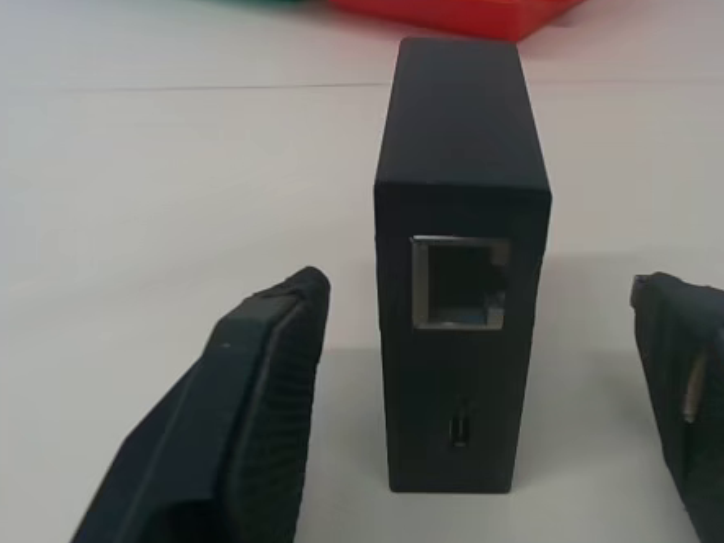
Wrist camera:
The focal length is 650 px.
| the box located at (463, 264) depth (centimeters) | 8.0 |
| depth separation pixel (321, 278) to pixel (615, 12) (centimeters) | 15.7 |
| distance from camera to pixel (500, 342) (centimeters) | 8.6 |
| measured distance the box located at (463, 264) to pixel (507, 242) (centimeters) | 0.6 |
| camera depth of pixel (507, 242) (centimeters) | 7.7 |
| camera range to pixel (567, 17) (centimeters) | 26.2 |
